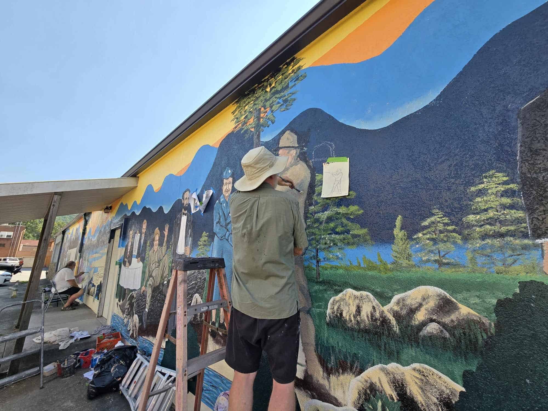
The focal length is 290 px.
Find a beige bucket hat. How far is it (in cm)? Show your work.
Position in the image: (258, 168)
Edges: (234, 187), (286, 156)
Size in the image = √((286 − 234)² + (187 − 156)²) = 61 px
Real size ≈ 31.5 cm
Distance from the camera = focal length × real size ÷ size in the image = 290 × 31.5 ÷ 61 = 149.8 cm
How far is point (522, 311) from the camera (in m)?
1.089
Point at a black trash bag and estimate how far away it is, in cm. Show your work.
Position in the image: (111, 370)
Edges: (87, 398), (132, 345)
Size in the image = √((132 − 87)² + (398 − 345)²) = 70 px
Real size ≈ 66.0 cm
Distance from the camera = focal length × real size ÷ size in the image = 290 × 66.0 ÷ 70 = 273.4 cm
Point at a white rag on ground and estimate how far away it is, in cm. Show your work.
Position in the image: (58, 337)
Edges: (32, 340), (86, 331)
Size in the image = √((86 − 32)² + (340 − 331)²) = 55 px
Real size ≈ 71.1 cm
Distance from the camera = focal length × real size ÷ size in the image = 290 × 71.1 ÷ 55 = 374.9 cm
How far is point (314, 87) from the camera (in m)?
1.859
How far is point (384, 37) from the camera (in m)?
1.541
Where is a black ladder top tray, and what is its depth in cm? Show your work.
Position in the image: (198, 263)
Edges: (173, 264), (224, 262)
Size in the image = √((224 − 173)² + (264 − 262)²) = 51 px
Real size ≈ 30.8 cm
Distance from the camera = focal length × real size ÷ size in the image = 290 × 30.8 ÷ 51 = 175.1 cm
